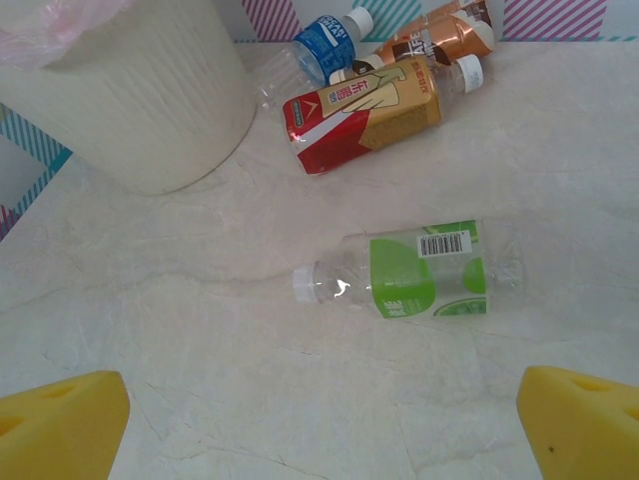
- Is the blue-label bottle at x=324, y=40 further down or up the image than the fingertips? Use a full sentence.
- The blue-label bottle at x=324, y=40 is further up in the image.
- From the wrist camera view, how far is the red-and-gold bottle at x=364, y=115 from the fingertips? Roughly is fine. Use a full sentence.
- The distance from the fingertips to the red-and-gold bottle at x=364, y=115 is 296 millimetres.
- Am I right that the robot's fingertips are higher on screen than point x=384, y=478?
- Yes.
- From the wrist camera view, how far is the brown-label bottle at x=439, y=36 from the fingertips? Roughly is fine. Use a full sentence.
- The distance from the fingertips to the brown-label bottle at x=439, y=36 is 376 millimetres.
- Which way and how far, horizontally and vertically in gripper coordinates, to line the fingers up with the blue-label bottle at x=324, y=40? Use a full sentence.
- To center the blue-label bottle at x=324, y=40 on the tool axis, the gripper moves 7 millimetres right and 81 millimetres up.
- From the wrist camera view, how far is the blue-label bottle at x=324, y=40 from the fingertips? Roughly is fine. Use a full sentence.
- The distance from the fingertips to the blue-label bottle at x=324, y=40 is 412 millimetres.
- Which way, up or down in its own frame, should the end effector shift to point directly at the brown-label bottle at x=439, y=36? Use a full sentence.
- To aim directly at the brown-label bottle at x=439, y=36, the end effector must shift, in its own frame, up.
